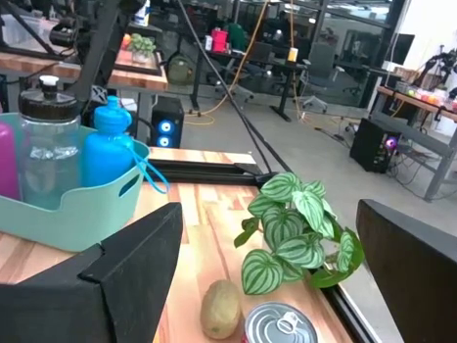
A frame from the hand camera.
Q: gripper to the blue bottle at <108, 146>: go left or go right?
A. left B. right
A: A
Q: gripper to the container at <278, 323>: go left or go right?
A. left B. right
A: B
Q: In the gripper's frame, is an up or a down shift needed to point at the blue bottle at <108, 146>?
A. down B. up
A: A
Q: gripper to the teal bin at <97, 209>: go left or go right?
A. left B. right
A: A
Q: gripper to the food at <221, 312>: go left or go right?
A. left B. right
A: A
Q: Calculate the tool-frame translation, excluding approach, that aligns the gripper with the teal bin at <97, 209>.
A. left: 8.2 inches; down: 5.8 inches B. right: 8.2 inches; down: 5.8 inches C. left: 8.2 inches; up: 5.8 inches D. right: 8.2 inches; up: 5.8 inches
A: A
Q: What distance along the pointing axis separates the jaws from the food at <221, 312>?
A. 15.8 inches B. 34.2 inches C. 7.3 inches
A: C
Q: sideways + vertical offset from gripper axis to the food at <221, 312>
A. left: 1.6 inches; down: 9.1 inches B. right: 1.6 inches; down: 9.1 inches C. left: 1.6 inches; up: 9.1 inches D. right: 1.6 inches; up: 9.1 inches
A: A
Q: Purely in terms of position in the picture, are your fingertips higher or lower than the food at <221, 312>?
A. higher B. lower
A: A
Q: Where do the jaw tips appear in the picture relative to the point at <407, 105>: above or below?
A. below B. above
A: A
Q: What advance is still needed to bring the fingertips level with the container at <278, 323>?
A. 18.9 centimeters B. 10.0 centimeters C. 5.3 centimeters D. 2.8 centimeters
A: A
